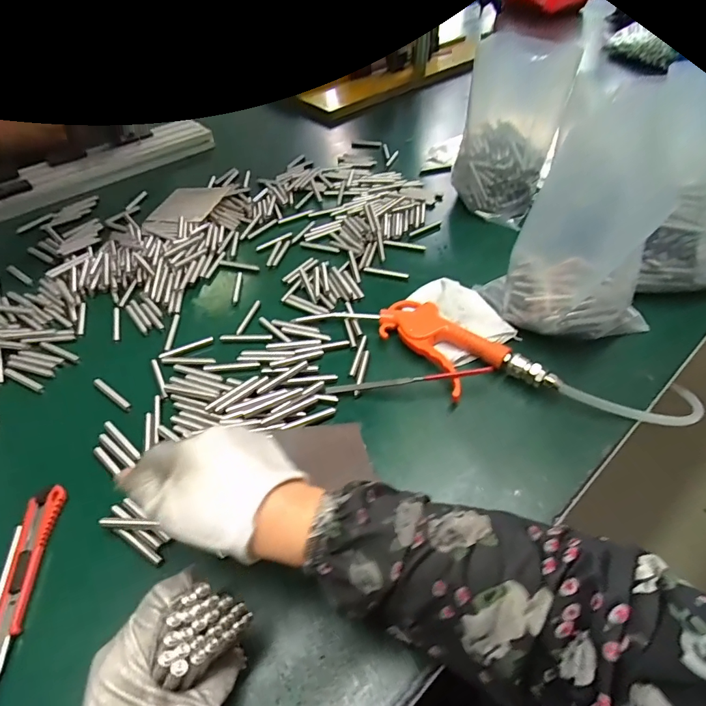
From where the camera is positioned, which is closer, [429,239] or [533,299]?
[533,299]

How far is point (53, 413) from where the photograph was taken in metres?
0.436

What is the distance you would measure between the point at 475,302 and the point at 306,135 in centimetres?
78.1

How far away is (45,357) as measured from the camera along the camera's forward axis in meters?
0.488

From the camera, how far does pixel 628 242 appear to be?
0.384 meters

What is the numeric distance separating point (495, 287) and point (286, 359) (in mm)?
254

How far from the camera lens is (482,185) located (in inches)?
24.94

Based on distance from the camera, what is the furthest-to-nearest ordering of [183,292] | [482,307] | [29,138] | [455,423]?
[29,138], [183,292], [482,307], [455,423]

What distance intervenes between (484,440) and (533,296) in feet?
0.505

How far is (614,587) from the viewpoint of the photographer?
8.26 inches

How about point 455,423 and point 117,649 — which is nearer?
point 117,649

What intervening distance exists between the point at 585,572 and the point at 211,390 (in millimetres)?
348

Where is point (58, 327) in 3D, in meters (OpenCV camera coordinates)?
(-0.349, -0.030, 0.523)

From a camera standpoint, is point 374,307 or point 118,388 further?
point 374,307

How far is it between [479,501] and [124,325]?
43.6 centimetres

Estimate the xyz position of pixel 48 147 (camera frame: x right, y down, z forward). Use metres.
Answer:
(-0.534, -0.361, 0.773)

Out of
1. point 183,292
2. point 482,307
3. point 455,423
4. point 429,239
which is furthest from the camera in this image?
point 429,239

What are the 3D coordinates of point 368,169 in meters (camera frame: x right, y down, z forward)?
(0.027, -0.330, 0.791)

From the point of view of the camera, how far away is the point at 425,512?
0.839ft

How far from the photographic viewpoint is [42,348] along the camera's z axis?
0.498 metres

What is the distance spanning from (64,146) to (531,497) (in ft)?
3.043

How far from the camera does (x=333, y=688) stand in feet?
0.913

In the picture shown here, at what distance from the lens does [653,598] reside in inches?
8.03
